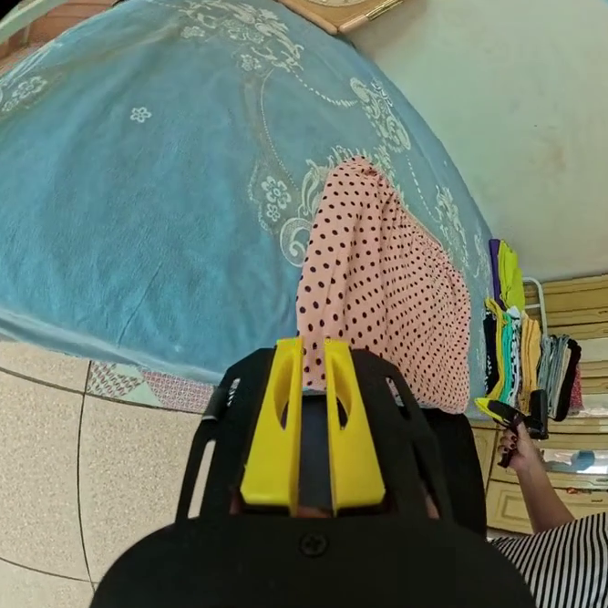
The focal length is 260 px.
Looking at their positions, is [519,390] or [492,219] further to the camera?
[492,219]

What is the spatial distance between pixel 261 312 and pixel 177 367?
7.9 cm

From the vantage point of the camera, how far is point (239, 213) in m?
0.205

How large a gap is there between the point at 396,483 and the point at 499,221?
52.66 inches

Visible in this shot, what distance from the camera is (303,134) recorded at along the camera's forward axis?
0.925 ft

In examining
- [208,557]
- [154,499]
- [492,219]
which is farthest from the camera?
[492,219]

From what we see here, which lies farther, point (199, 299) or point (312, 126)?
point (312, 126)

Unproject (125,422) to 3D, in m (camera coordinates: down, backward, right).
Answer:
(0.242, -0.444, -0.402)

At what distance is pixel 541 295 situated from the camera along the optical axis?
1.143 metres

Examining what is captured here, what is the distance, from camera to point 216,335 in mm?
178

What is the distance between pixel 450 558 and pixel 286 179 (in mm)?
288

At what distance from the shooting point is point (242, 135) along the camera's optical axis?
22.3cm

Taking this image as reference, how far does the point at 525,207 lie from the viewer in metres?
0.829

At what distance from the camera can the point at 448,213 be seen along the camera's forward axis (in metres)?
0.597

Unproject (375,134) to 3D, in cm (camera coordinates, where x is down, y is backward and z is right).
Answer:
(-31.6, -41.1, 12.4)

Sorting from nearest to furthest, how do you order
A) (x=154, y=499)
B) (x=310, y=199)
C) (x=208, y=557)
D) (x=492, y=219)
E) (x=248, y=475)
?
(x=208, y=557) < (x=248, y=475) < (x=310, y=199) < (x=154, y=499) < (x=492, y=219)

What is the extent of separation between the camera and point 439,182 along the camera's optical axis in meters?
0.595

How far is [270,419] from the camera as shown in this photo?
0.076 m

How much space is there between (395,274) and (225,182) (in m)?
0.226

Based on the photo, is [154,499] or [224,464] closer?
[224,464]

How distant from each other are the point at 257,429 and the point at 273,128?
29.7cm

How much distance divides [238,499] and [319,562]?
0.093 feet

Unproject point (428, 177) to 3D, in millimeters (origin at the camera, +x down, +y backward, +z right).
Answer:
(-318, -545, 294)
